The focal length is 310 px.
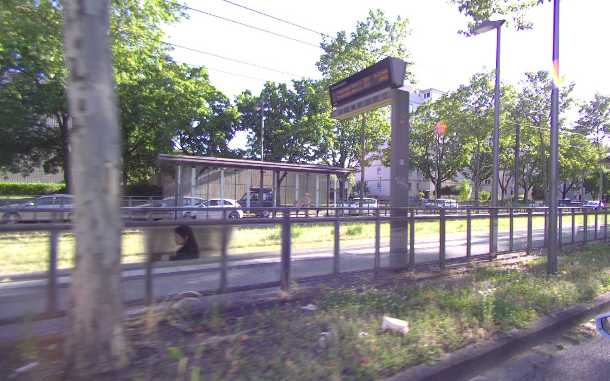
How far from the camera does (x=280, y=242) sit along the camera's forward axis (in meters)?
8.65

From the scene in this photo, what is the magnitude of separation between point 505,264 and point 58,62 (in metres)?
6.62

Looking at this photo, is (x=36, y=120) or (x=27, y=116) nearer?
(x=27, y=116)

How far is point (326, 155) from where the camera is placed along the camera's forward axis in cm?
3781

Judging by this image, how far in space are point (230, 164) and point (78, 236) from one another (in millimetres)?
7075

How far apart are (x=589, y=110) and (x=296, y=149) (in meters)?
35.4

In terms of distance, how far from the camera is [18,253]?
251 inches

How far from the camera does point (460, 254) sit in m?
5.38

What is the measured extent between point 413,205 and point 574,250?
515cm

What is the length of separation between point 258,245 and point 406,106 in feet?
16.1

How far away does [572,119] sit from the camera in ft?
125

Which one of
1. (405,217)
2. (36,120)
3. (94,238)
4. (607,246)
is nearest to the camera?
(405,217)

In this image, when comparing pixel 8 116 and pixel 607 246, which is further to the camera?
pixel 8 116

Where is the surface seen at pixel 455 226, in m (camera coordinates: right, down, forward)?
(6.45, 1.40, 13.58)

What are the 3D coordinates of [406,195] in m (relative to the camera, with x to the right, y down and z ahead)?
(1.55, 0.04, 4.88)

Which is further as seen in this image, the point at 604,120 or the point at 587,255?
the point at 604,120

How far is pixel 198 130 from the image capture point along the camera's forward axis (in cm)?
2758

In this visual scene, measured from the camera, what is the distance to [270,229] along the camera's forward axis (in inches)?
448

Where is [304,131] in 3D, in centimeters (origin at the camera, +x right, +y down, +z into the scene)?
(-25, -524, 2772)

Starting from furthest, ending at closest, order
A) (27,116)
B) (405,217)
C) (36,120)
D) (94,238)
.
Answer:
(36,120) > (27,116) > (94,238) > (405,217)

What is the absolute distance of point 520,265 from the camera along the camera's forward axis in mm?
5655

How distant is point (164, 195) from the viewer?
34.2 metres

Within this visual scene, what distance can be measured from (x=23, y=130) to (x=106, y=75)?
33.2m
